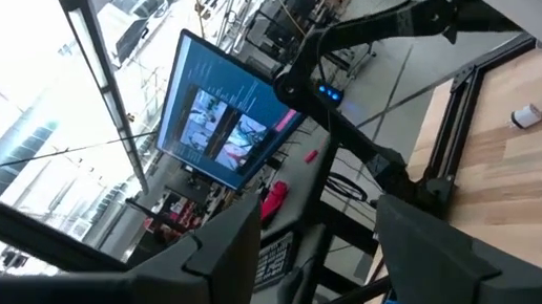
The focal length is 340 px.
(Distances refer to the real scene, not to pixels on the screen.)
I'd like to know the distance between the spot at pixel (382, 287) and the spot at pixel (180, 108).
87.7 cm

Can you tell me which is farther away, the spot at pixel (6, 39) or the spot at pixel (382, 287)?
the spot at pixel (6, 39)

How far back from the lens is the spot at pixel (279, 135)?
111.7 cm

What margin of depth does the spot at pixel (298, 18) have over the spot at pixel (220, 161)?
305.4 cm

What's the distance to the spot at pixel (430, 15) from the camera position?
51.8 cm

